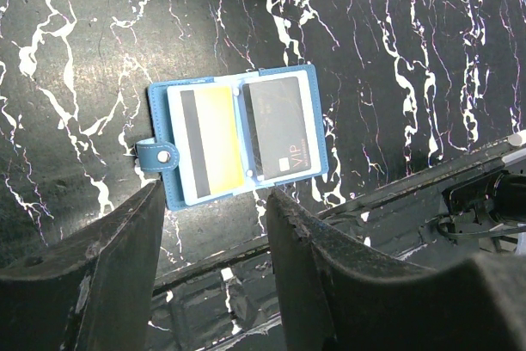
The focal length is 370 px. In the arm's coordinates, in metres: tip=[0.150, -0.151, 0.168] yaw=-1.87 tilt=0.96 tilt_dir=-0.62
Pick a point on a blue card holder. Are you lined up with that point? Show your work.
Blue card holder: pixel (157, 153)
Where the gripper would land if lowered vertically: (131, 173)
Offset right in the image ≈ 0.013 m
Offset up in the image ≈ 0.016 m
Image right, in the arm's axes = (cos(yaw), sin(yaw)) = (cos(-1.87), sin(-1.87)) = (-0.295, -0.956)
Image up, in the arm's axes = (-sin(yaw), cos(yaw)) = (0.956, -0.295)
Move = offset right × image right + offset up × image up = 0.013 × (-0.295, -0.956) + 0.016 × (0.956, -0.295) = (0.011, -0.017) m
New position = tip + move = (0.150, -0.151) + (0.011, -0.017) = (0.161, -0.168) m
Length of the move = √(0.011² + (-0.017)²) = 0.02025 m
Lined up (within 0.02 m)? 0.02025 ≥ 0.02, so no
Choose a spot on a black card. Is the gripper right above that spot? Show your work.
Black card: pixel (274, 105)
Where the gripper would land if lowered vertically: (131, 173)
Offset right in the image ≈ 0.121 m
Offset up in the image ≈ 0.058 m
Image right, in the arm's axes = (cos(yaw), sin(yaw)) = (cos(-1.87), sin(-1.87)) = (-0.295, -0.956)
Image up, in the arm's axes = (-sin(yaw), cos(yaw)) = (0.956, -0.295)
Move = offset right × image right + offset up × image up = 0.121 × (-0.295, -0.956) + 0.058 × (0.956, -0.295) = (0.020, -0.133) m
New position = tip + move = (0.150, -0.151) + (0.020, -0.133) = (0.170, -0.284) m
Length of the move = √(0.020² + (-0.133)²) = 0.134 m
Lined up (within 0.02 m)? 0.134 ≥ 0.02, so no
